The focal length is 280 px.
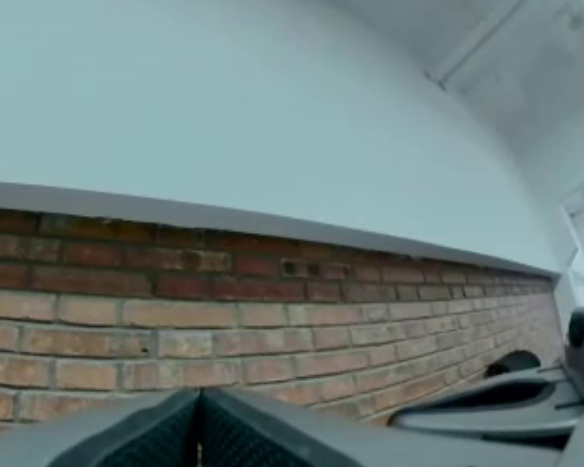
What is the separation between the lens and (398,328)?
2.719ft

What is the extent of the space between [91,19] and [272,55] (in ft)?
1.653

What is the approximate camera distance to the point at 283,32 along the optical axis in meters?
0.900

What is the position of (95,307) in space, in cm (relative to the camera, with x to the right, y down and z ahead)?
(-33.6, 13.2, 40.2)

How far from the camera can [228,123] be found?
563mm

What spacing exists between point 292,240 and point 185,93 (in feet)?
1.390

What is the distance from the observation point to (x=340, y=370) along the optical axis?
65.1 centimetres

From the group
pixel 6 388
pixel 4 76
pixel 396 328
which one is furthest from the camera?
pixel 396 328

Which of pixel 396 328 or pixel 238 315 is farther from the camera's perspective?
pixel 396 328

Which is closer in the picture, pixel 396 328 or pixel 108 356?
pixel 108 356

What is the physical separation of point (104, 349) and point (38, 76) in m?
0.541

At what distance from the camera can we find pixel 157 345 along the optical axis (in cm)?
44.2

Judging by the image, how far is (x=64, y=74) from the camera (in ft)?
1.291

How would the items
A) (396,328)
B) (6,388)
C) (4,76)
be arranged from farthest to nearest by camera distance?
(396,328) > (4,76) > (6,388)

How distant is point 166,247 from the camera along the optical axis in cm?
52.8

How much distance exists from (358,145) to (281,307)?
0.488 meters

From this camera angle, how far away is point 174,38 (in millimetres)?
597

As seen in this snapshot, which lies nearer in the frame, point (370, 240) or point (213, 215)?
point (213, 215)

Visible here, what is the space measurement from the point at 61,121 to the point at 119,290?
32.6 cm

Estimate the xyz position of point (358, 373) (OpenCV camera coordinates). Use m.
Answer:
(0.178, 0.338, 0.679)

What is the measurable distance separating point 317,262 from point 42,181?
2.056ft

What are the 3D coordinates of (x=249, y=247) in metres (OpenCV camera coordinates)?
(-0.094, 0.032, 0.643)

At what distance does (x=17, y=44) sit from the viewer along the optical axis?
354 millimetres
